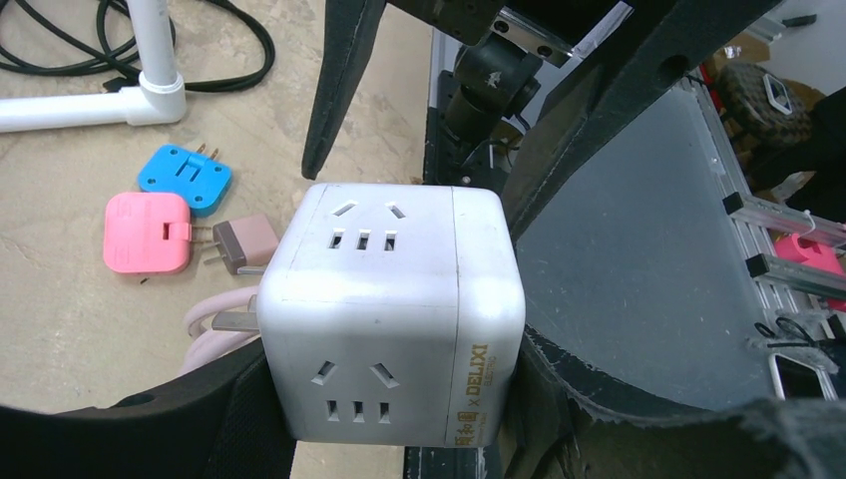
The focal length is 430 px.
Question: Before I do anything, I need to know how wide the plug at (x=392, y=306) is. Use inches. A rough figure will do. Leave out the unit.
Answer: 2

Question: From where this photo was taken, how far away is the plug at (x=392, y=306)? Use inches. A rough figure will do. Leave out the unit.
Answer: 3

